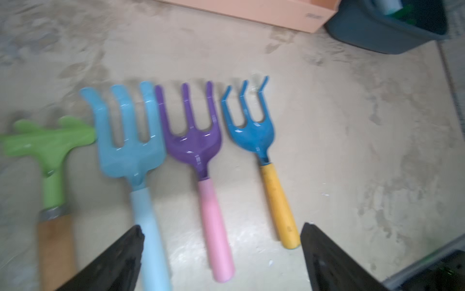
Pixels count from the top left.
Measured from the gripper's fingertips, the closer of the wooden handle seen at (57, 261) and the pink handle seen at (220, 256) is the pink handle.
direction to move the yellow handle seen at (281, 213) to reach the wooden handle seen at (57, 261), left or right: left
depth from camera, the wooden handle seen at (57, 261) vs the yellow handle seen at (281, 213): closer
